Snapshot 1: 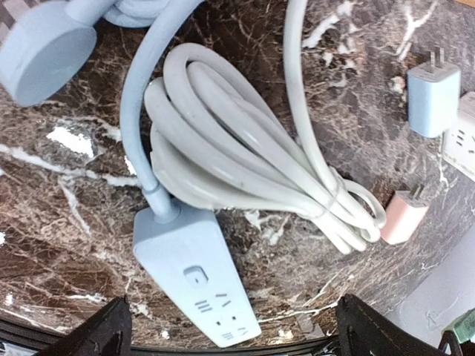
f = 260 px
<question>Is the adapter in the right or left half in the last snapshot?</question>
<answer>Right</answer>
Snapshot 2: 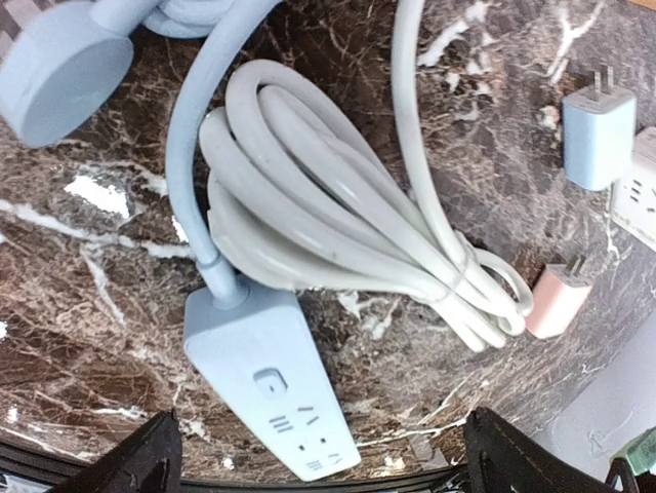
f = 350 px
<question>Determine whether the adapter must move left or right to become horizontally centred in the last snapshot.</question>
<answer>Left</answer>
